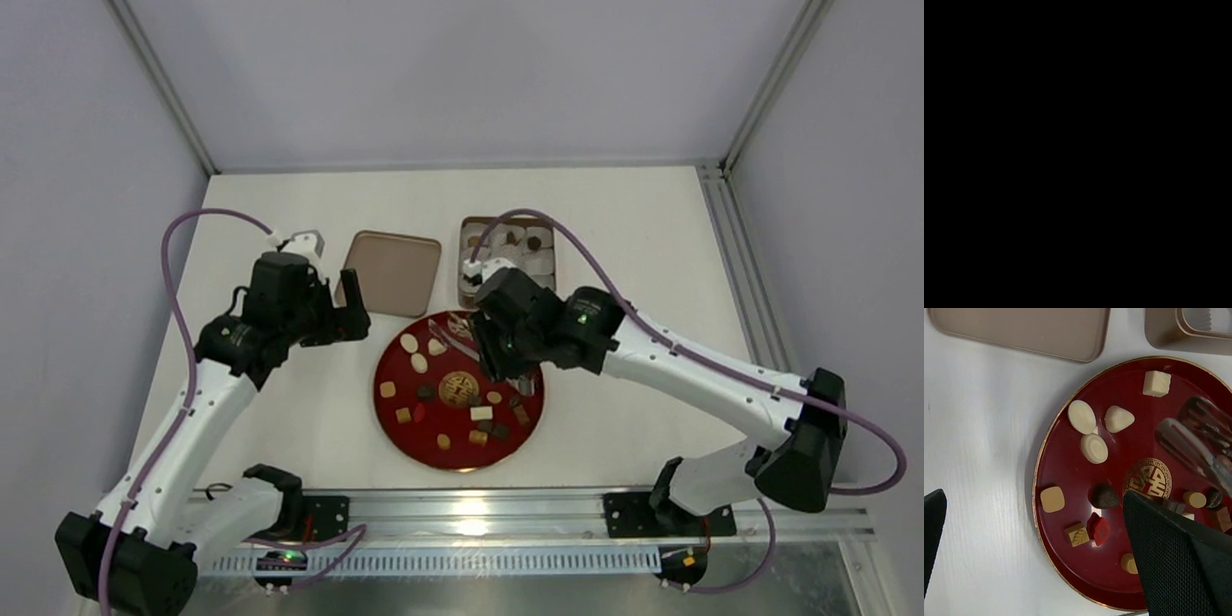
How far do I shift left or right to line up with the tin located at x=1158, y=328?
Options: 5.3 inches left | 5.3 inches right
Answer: 5.3 inches right
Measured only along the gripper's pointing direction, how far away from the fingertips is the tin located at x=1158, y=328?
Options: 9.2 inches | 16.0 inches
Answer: 9.2 inches
